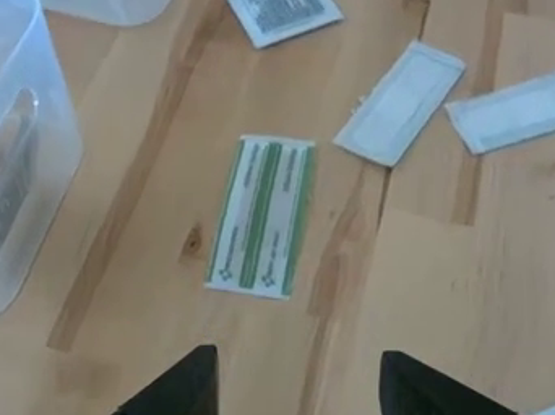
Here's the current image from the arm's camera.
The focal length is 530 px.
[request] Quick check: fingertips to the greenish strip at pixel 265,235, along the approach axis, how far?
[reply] 0.148 metres or so.
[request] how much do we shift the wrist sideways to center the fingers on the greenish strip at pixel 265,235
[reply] Should be 0.007 metres left.
